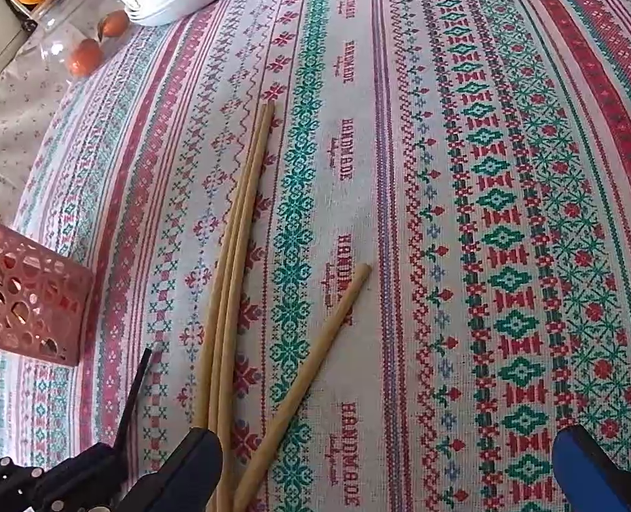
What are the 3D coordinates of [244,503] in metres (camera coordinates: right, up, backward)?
(-0.033, -0.099, -0.140)

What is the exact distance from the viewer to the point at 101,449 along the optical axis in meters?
0.173

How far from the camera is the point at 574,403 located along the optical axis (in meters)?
0.109

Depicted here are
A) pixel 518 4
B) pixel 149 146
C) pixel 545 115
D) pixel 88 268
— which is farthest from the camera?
pixel 149 146

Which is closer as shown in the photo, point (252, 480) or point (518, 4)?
point (252, 480)

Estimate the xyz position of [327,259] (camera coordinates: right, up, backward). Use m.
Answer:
(0.005, -0.001, -0.172)

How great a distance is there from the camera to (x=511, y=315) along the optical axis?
132 millimetres

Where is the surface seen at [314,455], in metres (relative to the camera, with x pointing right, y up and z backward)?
(-0.003, -0.076, -0.141)

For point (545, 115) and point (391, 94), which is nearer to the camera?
point (545, 115)

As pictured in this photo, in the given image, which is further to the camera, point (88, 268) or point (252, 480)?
point (88, 268)

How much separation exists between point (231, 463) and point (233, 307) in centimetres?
6.8

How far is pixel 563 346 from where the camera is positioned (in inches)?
4.70

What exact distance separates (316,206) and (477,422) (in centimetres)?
11.6

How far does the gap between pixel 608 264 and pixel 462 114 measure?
98 millimetres

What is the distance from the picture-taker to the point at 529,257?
0.450 ft

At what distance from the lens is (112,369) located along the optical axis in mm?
205

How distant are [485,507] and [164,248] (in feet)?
0.670

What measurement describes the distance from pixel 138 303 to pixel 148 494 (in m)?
0.156

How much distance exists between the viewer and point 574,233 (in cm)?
13.3

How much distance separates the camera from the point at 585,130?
14.7cm

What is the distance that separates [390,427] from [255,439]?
2.29 inches

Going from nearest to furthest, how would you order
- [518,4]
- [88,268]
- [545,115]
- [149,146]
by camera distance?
[545,115] → [518,4] → [88,268] → [149,146]

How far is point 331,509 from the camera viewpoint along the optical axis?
129mm
